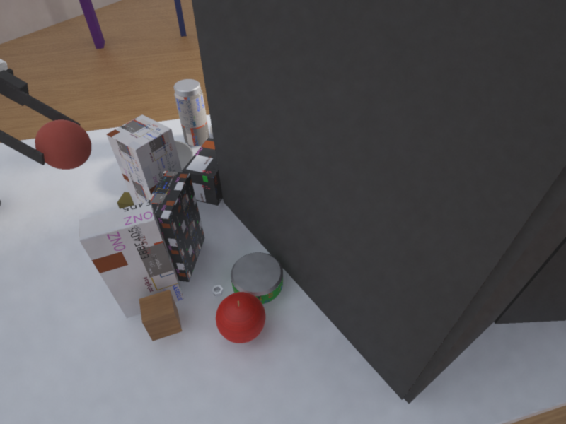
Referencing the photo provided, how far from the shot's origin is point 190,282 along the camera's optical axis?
628 mm

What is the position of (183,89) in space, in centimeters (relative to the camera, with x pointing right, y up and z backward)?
(-21.2, 26.2, -79.5)

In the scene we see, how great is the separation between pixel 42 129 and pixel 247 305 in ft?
1.156

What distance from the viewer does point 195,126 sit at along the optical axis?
2.790ft

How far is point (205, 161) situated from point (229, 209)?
0.348ft

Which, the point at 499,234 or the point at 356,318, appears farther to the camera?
the point at 356,318

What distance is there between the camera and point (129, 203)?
0.715m

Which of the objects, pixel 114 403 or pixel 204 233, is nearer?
pixel 114 403

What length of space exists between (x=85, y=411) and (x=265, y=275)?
302mm

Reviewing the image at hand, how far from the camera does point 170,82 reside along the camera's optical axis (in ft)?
8.536

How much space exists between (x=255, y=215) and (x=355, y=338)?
0.257 meters

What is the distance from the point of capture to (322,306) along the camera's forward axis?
1.906 ft

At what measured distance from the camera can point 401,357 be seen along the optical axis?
45.2 cm

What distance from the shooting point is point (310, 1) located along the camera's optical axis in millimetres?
317

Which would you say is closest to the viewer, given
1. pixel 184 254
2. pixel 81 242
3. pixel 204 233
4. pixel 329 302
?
pixel 81 242

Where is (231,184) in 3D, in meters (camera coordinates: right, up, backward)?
(-0.093, 0.051, -0.676)

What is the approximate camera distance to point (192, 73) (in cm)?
269.2
